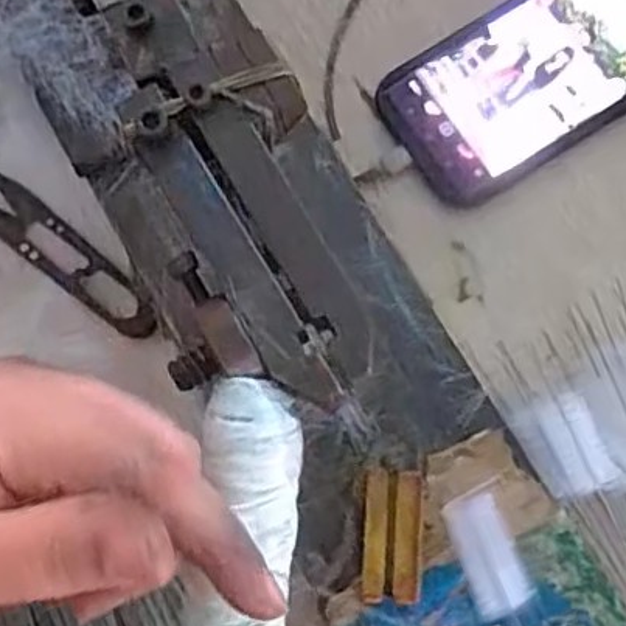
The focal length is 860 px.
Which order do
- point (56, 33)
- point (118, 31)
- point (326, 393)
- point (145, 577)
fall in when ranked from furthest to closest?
point (56, 33) > point (118, 31) > point (326, 393) > point (145, 577)

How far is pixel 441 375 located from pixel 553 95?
6.34 inches

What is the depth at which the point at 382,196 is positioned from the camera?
0.421 meters

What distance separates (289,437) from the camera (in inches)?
9.97

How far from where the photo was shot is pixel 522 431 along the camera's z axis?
358 mm

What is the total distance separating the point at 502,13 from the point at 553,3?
0.027 metres

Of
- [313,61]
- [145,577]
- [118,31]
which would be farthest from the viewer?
[313,61]

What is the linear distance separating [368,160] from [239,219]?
17.4 cm

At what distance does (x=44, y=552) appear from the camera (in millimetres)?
191

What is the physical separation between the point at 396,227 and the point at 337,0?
129 mm

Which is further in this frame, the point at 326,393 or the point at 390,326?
the point at 390,326

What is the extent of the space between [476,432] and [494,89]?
178mm

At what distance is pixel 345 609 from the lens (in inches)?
13.40

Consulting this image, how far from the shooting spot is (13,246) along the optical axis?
0.429 metres

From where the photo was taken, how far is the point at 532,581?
1.108ft

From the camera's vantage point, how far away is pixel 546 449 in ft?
1.167

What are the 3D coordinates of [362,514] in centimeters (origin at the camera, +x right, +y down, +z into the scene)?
(2.0, 8.0, 34.6)

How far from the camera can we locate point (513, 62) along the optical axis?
42.6 cm

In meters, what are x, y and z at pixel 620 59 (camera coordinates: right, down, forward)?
(0.154, -0.127, 0.422)

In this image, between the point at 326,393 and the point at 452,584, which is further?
the point at 452,584

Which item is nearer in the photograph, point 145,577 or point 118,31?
point 145,577

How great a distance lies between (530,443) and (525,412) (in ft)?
0.042

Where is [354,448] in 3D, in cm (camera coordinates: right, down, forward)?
(1.7, 5.5, 35.6)
